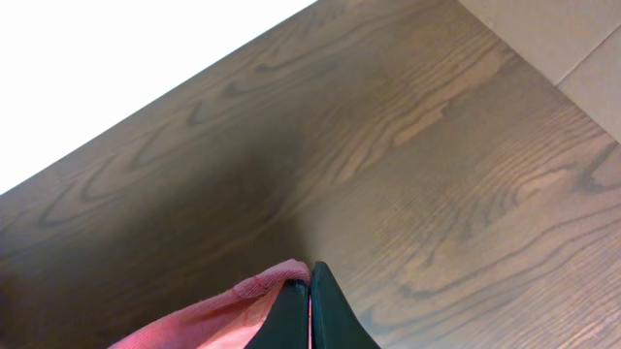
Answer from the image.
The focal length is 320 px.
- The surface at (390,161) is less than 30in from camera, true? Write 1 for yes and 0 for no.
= 1
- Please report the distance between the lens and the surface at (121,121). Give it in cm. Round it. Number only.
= 62
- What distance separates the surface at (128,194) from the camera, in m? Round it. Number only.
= 0.57
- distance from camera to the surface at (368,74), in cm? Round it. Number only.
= 57
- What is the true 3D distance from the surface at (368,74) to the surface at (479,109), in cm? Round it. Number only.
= 20
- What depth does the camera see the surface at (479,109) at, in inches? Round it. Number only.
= 21
